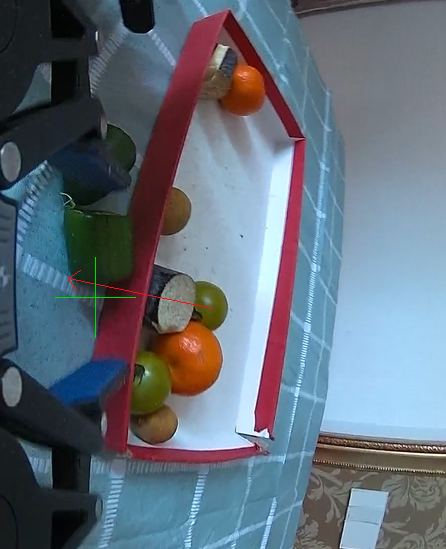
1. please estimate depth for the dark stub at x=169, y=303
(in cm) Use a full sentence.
The dark stub at x=169, y=303 lies at roughly 19.7 centimeters from the camera.
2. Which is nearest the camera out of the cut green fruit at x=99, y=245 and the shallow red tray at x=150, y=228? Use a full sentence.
Of the two, the cut green fruit at x=99, y=245 and the shallow red tray at x=150, y=228, the one nearest the camera is the cut green fruit.
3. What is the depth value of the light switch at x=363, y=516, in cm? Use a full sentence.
Along the camera's viewing axis, the light switch at x=363, y=516 is 71.5 centimeters out.
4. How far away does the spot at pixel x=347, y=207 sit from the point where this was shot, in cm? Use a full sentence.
The camera depth at the spot at pixel x=347, y=207 is 92.0 centimeters.
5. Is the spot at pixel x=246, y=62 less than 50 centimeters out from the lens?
Yes.
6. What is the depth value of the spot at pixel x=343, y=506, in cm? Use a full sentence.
The image puts the spot at pixel x=343, y=506 at a depth of 74.2 centimeters.
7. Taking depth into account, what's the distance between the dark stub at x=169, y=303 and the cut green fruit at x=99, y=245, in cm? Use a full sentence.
The estimated distance from the cut green fruit at x=99, y=245 to the dark stub at x=169, y=303 is 5.0 centimeters.
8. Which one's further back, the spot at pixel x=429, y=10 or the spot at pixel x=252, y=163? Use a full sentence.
Checking the spot at pixel x=429, y=10 against the spot at pixel x=252, y=163, the farther from the camera turns out to be the spot at pixel x=429, y=10.
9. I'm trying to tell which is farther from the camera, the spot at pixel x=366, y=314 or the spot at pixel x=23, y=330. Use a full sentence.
Out of the spot at pixel x=366, y=314 and the spot at pixel x=23, y=330, the one further from the camera is the spot at pixel x=366, y=314.
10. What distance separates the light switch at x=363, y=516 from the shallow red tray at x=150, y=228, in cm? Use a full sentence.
The straight-line distance between the light switch at x=363, y=516 and the shallow red tray at x=150, y=228 is 86.2 centimeters.
